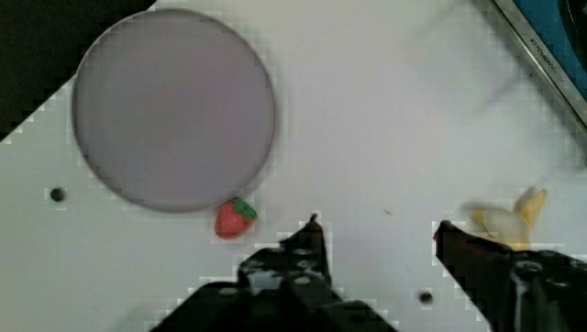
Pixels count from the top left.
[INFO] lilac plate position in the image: [173, 107]
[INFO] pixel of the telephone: telephone not visible
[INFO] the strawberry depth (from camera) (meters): 0.517
